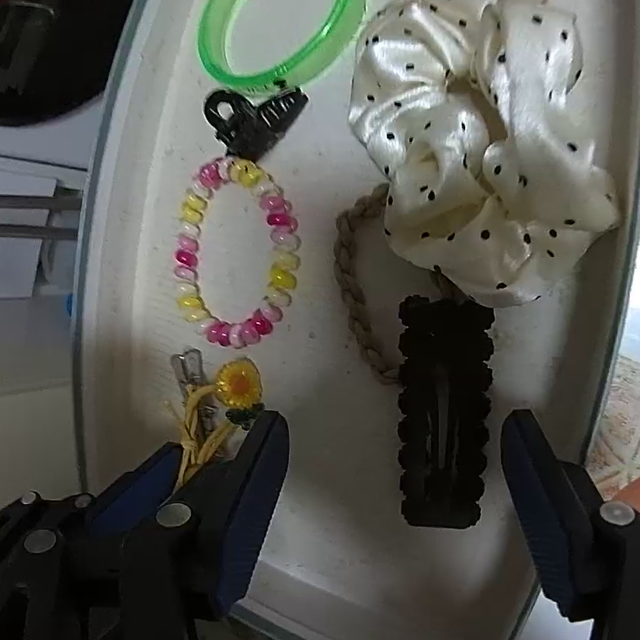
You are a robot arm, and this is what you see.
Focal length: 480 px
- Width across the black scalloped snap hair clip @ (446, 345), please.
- 2.8 cm
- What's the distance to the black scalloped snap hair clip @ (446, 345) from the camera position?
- 14.1 cm
